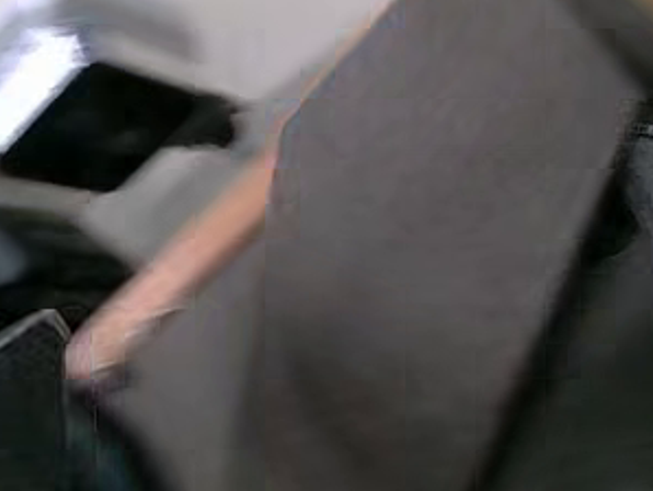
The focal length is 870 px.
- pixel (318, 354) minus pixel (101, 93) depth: -4.3cm
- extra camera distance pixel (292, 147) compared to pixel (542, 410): 3.1cm
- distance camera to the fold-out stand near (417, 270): 11.8cm
